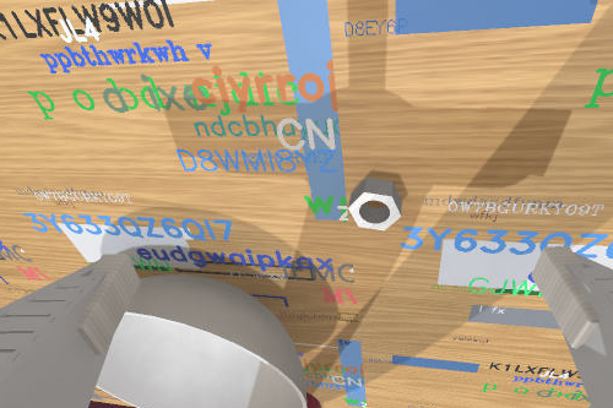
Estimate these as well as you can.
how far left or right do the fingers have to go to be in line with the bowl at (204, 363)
12.2 cm to the left
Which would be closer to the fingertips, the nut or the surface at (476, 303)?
the nut
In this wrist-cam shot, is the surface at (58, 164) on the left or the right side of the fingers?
left
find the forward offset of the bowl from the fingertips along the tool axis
12.5 cm
